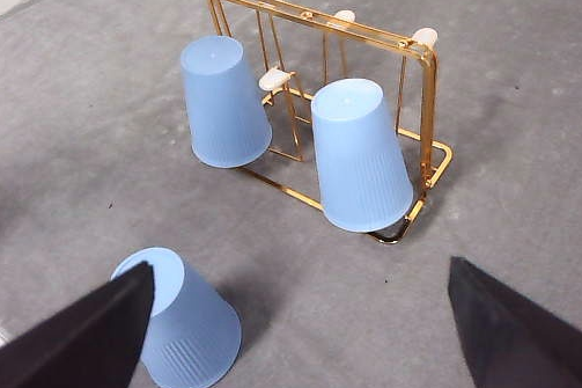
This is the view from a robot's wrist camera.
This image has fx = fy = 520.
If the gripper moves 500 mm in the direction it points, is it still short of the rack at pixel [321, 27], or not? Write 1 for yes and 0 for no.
0
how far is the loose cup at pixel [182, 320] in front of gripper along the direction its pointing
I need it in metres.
I'd say 0.194 m.
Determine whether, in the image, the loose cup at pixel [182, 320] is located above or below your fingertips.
In the image, the loose cup at pixel [182, 320] is below the fingertips.
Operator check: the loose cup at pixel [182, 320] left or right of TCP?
Going by the photo, left.
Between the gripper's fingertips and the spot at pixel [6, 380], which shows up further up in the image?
In the image, the gripper's fingertips appear further up.
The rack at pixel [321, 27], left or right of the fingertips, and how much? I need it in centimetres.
Maybe 1.6 cm to the right.
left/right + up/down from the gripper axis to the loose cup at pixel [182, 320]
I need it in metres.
It's 0.083 m to the left and 0.170 m down in the gripper's frame.
